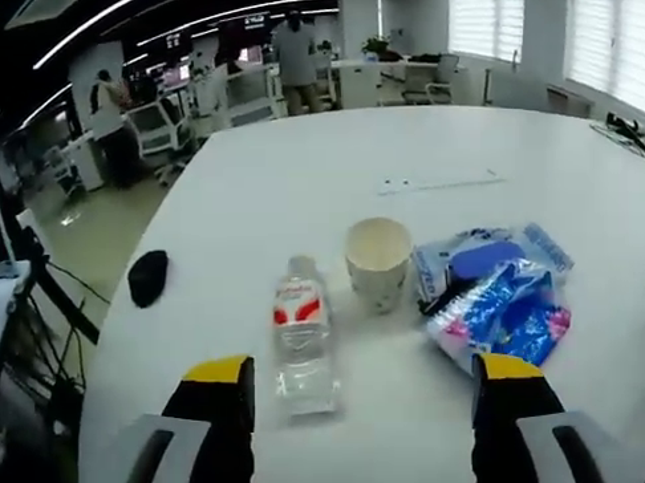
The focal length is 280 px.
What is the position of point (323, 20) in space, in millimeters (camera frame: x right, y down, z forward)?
(-179, -4716, 4683)

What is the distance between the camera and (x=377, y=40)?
287.0cm

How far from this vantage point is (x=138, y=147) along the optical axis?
229.3 cm

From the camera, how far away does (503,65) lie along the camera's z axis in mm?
2387

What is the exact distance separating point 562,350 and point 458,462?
16.5cm

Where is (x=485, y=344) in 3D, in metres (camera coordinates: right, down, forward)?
(0.122, 0.081, 0.180)

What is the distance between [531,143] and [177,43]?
3.469m

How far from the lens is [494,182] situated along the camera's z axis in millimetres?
466

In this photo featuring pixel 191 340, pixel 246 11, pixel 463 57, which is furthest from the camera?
pixel 246 11

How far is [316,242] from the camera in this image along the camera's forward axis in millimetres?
394

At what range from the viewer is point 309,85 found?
2473 millimetres

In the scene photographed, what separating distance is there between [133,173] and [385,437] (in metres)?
3.433

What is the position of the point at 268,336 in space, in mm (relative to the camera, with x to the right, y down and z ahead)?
(-59, 100, 286)

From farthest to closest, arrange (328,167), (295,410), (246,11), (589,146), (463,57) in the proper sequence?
(246,11) > (463,57) > (589,146) > (328,167) > (295,410)

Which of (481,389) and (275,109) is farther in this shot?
(275,109)

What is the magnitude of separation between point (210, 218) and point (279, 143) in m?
0.341

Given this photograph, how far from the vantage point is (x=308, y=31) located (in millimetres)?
2127

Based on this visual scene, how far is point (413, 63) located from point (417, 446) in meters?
3.520

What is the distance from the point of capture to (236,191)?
54.3cm

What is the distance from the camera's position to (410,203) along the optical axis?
0.437 m

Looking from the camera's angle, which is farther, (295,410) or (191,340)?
(191,340)

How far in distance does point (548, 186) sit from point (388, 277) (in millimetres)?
476

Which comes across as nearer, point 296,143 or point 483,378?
point 483,378
